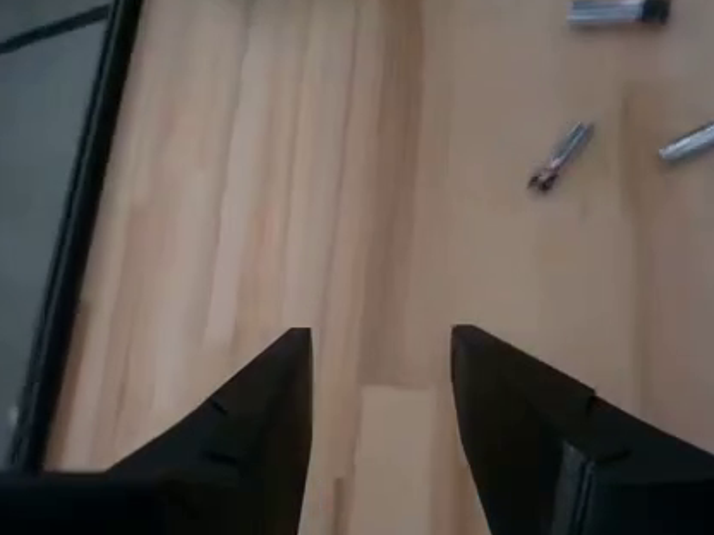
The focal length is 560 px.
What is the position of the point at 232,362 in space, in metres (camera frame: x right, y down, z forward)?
(-0.080, 0.060, 0.351)

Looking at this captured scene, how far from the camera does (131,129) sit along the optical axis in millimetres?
452

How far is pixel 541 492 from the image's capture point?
0.234 feet

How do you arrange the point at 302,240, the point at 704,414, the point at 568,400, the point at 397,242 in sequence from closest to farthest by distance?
the point at 568,400, the point at 704,414, the point at 397,242, the point at 302,240

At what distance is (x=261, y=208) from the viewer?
372mm

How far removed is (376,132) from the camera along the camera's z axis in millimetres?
348

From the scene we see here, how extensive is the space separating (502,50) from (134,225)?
290mm

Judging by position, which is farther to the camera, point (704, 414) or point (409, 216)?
point (409, 216)

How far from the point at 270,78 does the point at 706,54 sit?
26.5 centimetres

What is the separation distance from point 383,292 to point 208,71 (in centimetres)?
24.2

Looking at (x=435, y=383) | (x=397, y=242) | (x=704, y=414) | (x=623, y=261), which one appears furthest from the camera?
(x=397, y=242)

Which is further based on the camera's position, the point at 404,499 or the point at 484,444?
the point at 404,499

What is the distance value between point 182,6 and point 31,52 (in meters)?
2.099

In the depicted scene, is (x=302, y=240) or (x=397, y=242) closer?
(x=397, y=242)

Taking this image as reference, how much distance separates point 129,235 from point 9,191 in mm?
1881

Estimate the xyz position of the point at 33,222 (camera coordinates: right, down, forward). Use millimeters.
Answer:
(-1106, -156, 1820)

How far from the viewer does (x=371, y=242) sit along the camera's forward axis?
330 mm

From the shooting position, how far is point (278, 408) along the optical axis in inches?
2.83

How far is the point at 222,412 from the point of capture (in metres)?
0.070

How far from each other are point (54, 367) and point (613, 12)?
43.8 cm

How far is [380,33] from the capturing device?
14.42 inches

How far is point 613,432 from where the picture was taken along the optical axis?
6.6 centimetres

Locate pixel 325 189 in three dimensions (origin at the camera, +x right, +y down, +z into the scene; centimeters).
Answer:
(-2.1, -5.0, 35.3)
